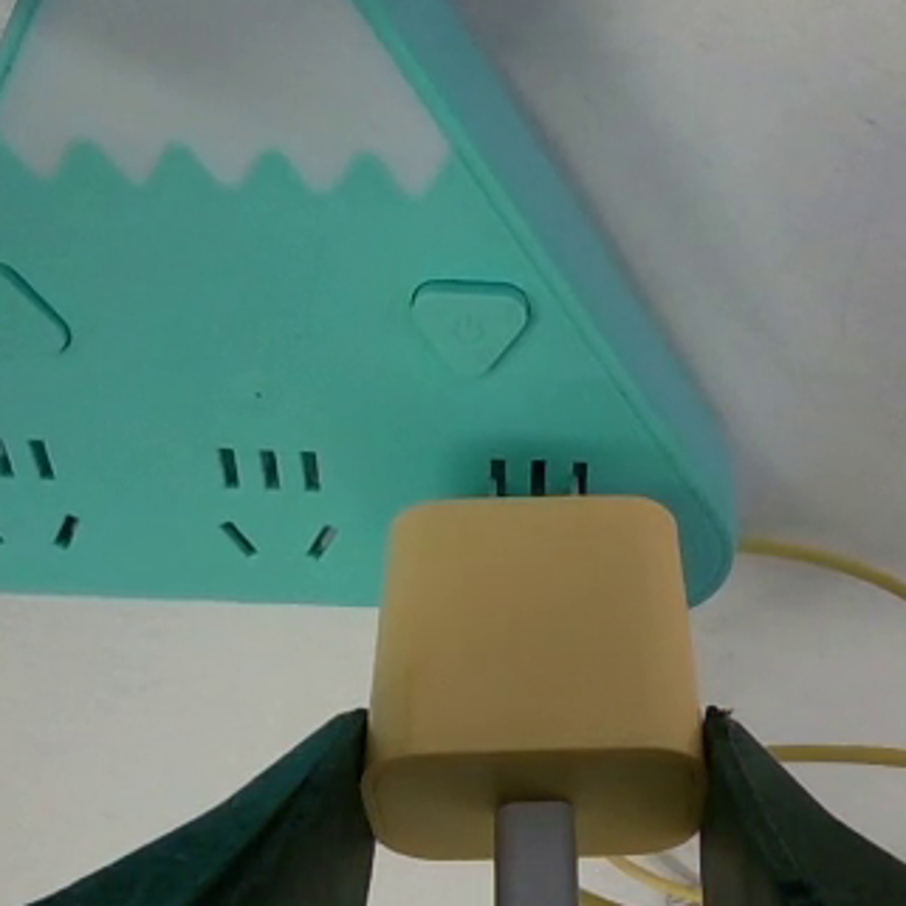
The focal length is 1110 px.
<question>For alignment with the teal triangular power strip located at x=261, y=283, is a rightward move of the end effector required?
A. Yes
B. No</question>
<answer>B. No</answer>
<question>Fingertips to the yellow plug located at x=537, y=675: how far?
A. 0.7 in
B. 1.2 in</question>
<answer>A. 0.7 in</answer>
